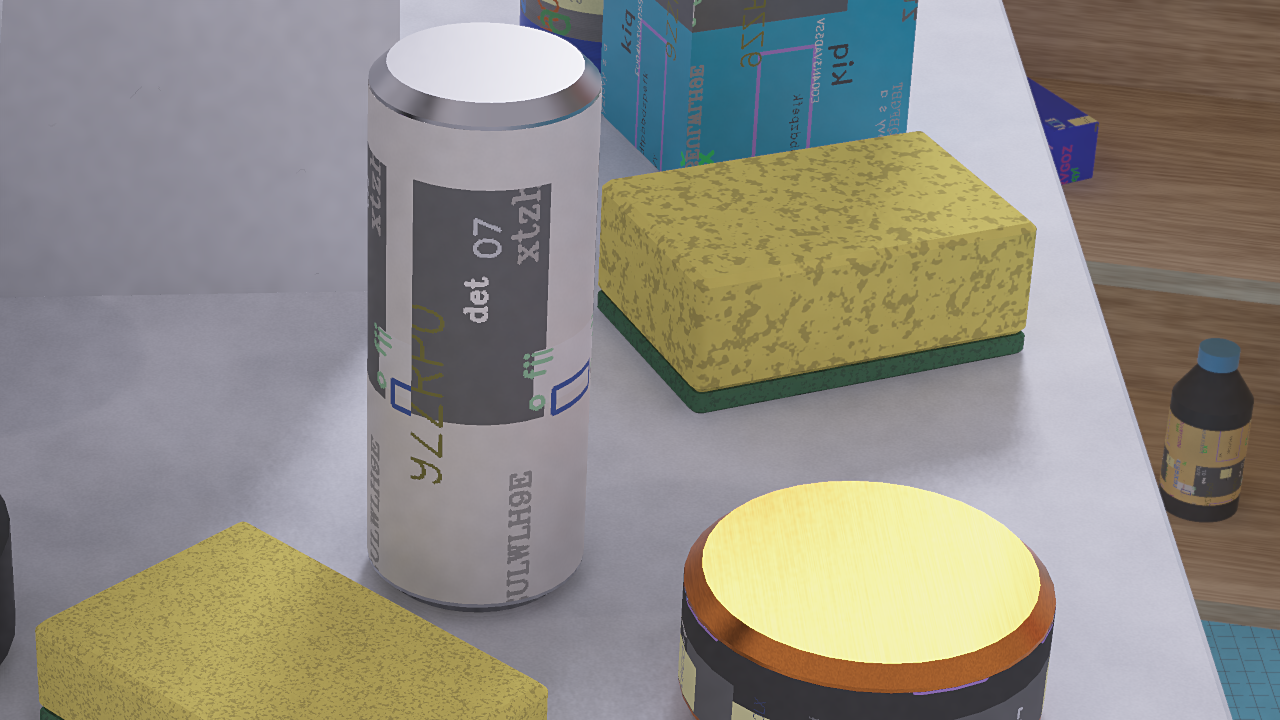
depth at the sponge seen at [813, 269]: 86.3 cm
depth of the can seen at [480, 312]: 73.8 cm
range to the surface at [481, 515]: 76.4 cm
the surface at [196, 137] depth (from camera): 89.5 cm
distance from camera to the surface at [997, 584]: 73.8 cm
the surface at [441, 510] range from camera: 76.5 cm
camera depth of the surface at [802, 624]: 72.0 cm
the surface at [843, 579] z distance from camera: 73.7 cm
